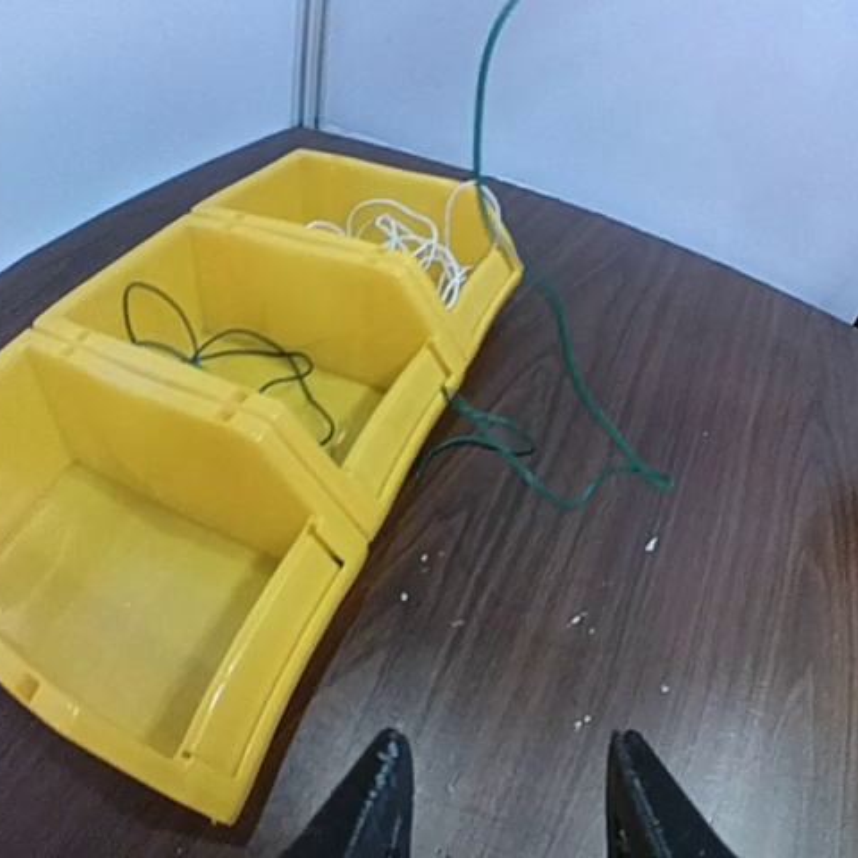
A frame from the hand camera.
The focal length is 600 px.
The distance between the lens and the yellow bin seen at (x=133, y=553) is 23 cm.
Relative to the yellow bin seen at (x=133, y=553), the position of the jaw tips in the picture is lower.
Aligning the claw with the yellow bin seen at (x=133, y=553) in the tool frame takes 17 cm to the left and 5 cm down.
